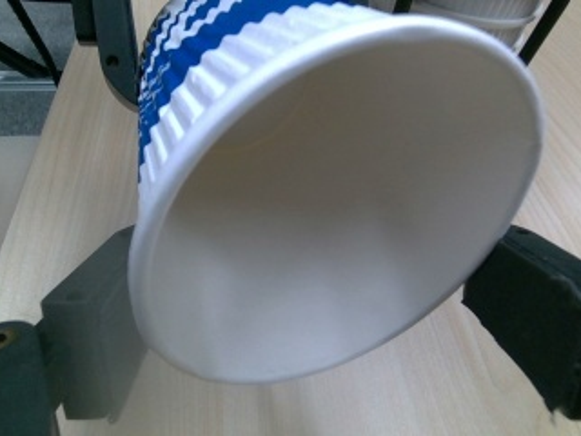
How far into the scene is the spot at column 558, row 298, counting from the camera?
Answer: 73 millimeters, roughly.
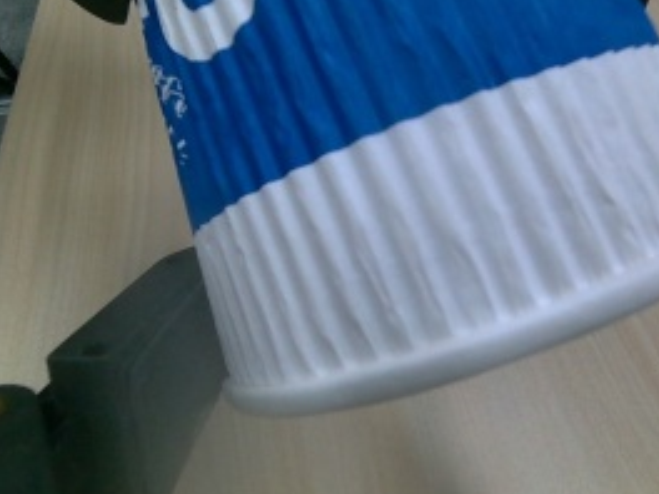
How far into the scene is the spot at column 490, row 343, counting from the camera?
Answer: 61 millimeters, roughly.
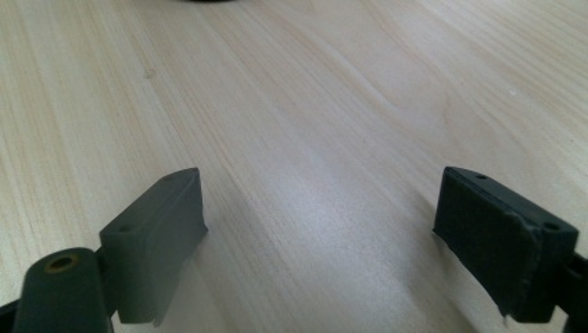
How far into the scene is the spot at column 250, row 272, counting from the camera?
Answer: 95 millimeters, roughly.
